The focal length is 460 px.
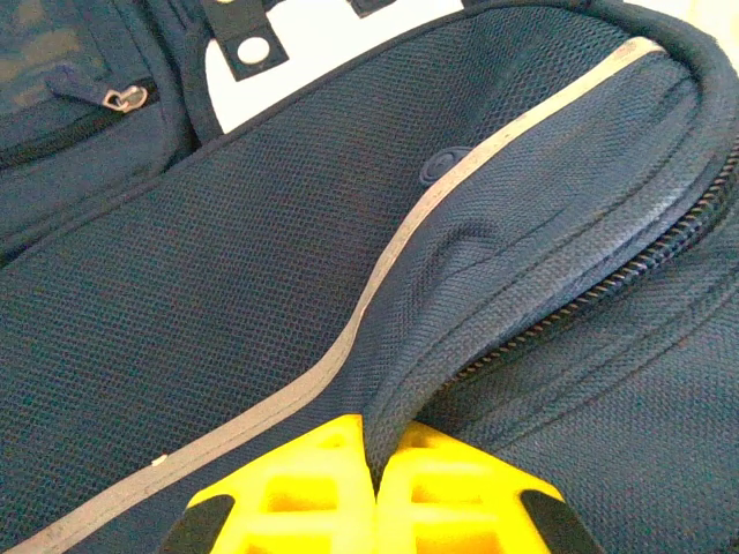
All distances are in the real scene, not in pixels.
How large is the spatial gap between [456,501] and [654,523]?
0.131 ft

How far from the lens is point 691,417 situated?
86 millimetres

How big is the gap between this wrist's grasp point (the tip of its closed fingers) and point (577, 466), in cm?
3.8

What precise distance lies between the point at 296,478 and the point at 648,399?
67 mm

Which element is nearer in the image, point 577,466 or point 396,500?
point 396,500

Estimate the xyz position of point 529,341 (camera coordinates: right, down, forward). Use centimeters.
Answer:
(3.0, 1.2, 8.6)

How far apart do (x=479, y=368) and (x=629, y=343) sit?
2.9cm

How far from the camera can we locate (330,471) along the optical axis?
7.1 centimetres

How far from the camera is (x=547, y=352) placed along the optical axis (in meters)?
0.09

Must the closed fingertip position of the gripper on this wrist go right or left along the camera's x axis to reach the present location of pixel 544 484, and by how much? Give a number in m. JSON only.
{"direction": "right", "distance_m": 0.024}

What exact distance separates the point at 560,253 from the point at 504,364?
0.078 ft

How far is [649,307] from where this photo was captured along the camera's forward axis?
8.6 centimetres

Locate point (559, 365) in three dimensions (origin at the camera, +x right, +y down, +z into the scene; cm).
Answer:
(3.6, 1.7, 8.6)

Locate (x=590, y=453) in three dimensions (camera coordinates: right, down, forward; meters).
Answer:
(0.042, 0.033, 0.085)

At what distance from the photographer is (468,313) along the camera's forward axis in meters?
0.08

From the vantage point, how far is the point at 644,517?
0.08 meters

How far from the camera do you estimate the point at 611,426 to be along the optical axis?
86 millimetres

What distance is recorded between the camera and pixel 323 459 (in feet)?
0.24

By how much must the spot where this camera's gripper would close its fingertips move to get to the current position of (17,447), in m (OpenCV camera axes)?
(-0.102, 0.014, 0.034)

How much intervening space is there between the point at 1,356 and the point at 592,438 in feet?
0.53

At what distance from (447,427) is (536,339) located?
24 mm

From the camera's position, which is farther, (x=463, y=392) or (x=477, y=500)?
(x=463, y=392)

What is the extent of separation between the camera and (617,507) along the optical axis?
8.2cm

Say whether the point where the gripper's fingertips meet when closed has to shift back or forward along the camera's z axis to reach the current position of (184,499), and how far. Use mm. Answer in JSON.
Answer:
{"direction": "forward", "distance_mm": 26}

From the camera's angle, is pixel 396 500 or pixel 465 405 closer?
pixel 396 500
